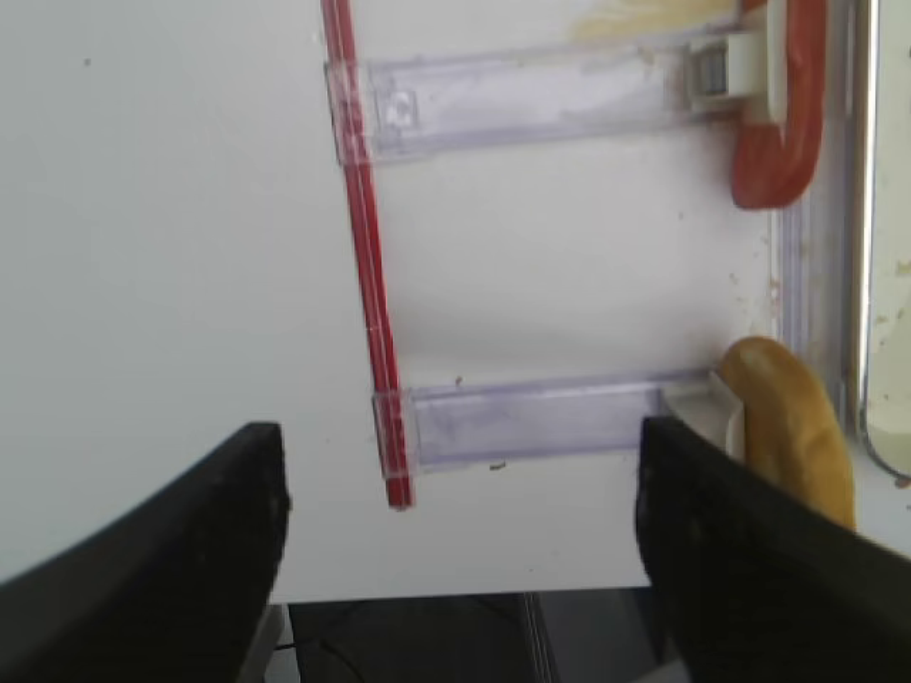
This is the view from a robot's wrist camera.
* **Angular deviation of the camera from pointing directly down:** 17 deg
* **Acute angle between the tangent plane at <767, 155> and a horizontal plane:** 83 deg
